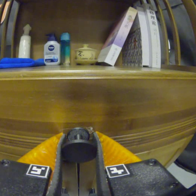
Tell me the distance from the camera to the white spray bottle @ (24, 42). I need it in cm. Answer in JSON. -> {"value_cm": 37.0}
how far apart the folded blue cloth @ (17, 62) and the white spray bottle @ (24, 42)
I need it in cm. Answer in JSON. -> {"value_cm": 13.5}
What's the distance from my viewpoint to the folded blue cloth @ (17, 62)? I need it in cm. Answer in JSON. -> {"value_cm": 31.6}
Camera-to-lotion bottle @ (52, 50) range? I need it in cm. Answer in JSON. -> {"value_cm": 41.2}
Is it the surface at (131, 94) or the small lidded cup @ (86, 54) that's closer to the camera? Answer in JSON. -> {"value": "surface at (131, 94)"}
